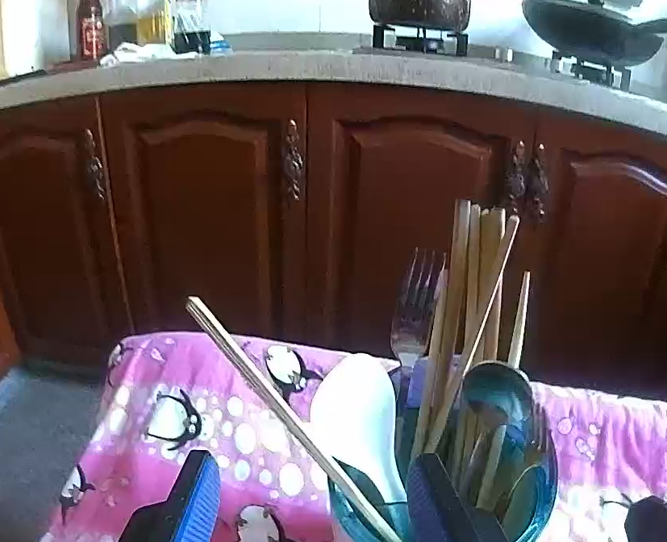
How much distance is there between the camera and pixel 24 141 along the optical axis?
2.924 feet

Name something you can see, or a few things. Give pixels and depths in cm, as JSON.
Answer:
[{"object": "fork", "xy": [411, 314], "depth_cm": 27.3}, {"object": "teal spoon", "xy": [496, 394], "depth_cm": 24.6}, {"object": "white spoon", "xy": [359, 419], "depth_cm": 24.4}]

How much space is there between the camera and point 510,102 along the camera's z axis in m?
0.790

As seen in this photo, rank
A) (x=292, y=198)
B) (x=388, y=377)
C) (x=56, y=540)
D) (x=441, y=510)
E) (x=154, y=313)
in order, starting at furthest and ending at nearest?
1. (x=154, y=313)
2. (x=292, y=198)
3. (x=56, y=540)
4. (x=388, y=377)
5. (x=441, y=510)

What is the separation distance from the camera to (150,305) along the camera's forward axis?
1.052 meters

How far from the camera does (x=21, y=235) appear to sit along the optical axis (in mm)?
997

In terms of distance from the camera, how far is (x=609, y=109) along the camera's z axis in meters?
0.753

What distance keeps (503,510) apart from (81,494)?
321 mm

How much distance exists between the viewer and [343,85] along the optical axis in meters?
0.810

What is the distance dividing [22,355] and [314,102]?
3.369 ft

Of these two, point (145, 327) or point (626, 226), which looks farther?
point (145, 327)

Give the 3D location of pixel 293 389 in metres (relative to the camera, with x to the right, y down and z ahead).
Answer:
(-0.033, 0.096, 0.395)

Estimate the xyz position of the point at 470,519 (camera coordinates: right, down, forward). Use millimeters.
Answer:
(28, 49, 88)

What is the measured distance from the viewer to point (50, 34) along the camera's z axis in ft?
3.731

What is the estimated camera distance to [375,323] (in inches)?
40.24

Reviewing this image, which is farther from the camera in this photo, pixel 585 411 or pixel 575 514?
pixel 585 411

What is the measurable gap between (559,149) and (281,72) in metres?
0.499

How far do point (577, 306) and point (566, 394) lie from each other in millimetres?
643
